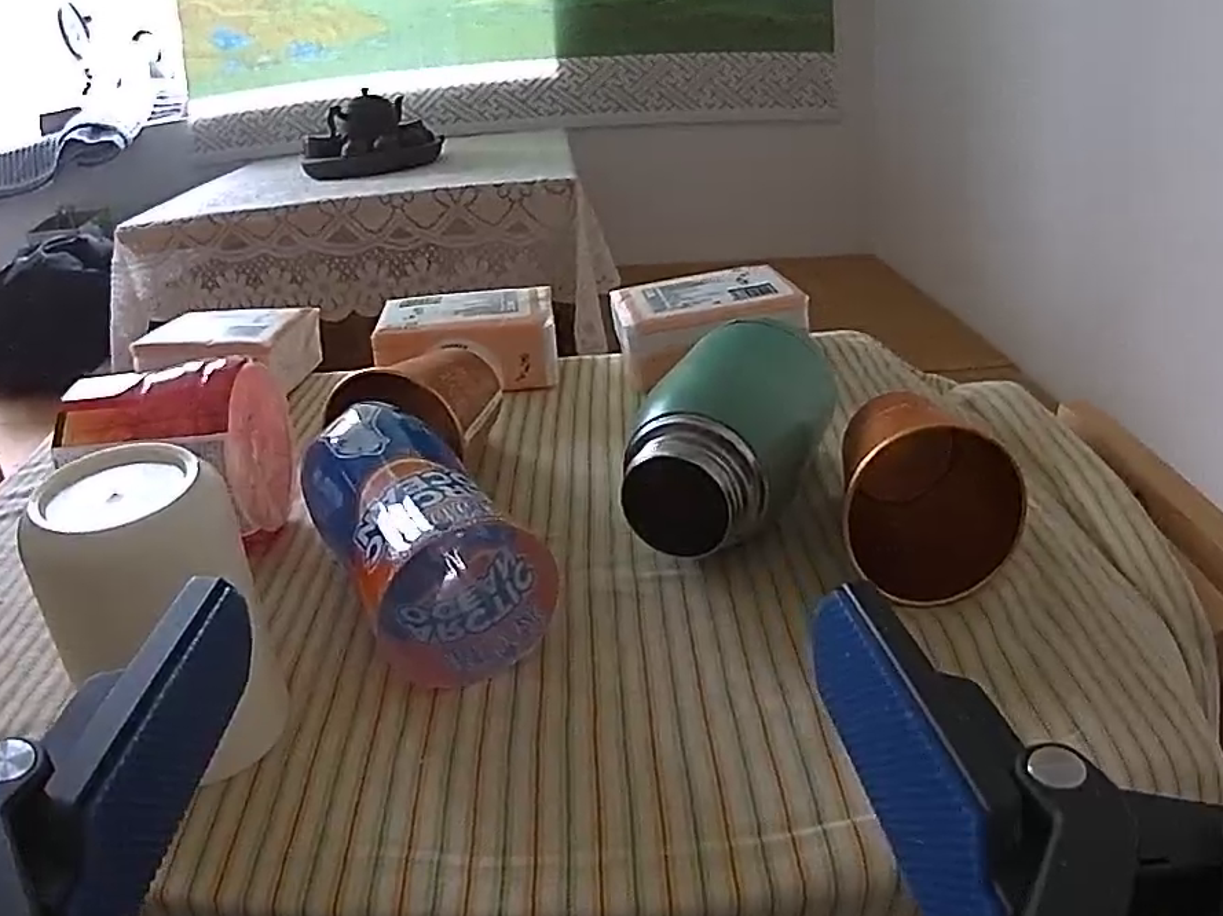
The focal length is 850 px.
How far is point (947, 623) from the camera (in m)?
0.283
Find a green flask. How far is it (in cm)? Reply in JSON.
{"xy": [733, 451], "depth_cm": 31.4}
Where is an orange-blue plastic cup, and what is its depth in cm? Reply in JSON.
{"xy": [434, 545], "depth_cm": 26.3}
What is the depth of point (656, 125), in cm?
181.0
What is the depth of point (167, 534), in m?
0.222
